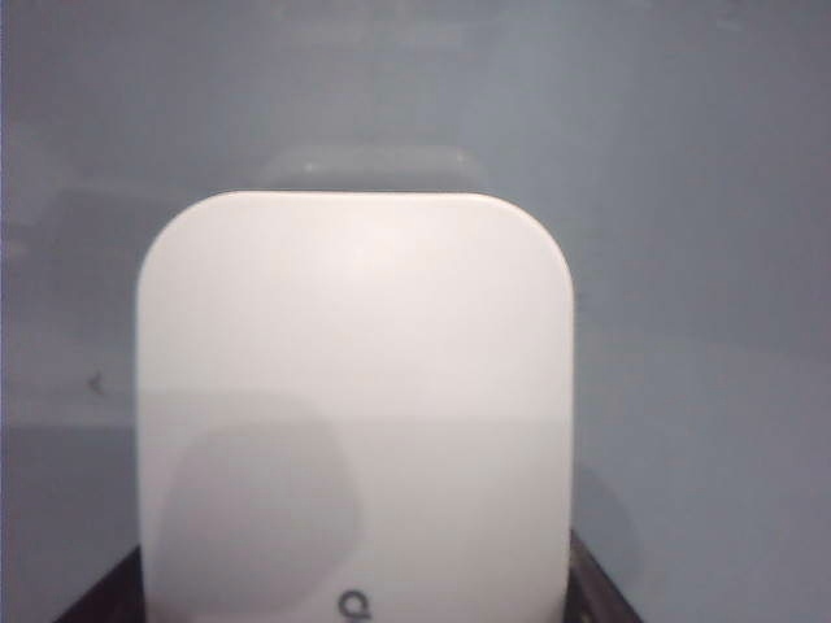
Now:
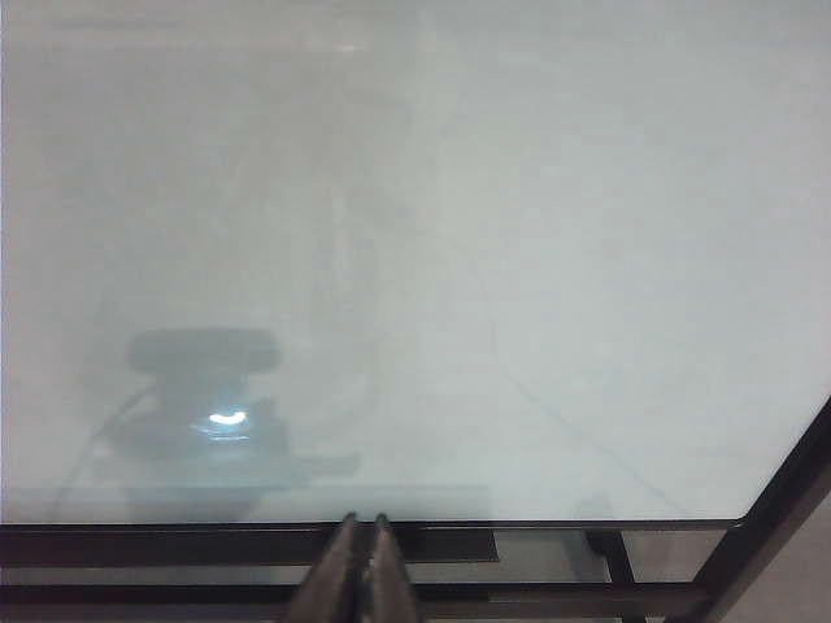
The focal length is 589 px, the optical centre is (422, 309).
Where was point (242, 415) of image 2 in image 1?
out of view
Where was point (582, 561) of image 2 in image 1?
out of view
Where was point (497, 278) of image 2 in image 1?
out of view
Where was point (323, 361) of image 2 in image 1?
out of view
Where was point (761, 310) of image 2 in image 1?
out of view
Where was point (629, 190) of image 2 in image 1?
out of view
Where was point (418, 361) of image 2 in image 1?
out of view
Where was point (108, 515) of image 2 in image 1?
out of view
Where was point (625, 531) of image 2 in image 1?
out of view
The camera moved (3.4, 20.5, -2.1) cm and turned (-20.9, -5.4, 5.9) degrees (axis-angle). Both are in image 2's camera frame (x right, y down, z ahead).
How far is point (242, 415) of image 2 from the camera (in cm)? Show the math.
Match in image 1: out of view, so can't triangulate
Depth ~ 39.8 cm
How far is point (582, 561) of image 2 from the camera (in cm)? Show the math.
Match in image 1: out of view, so can't triangulate
Depth ~ 56.4 cm
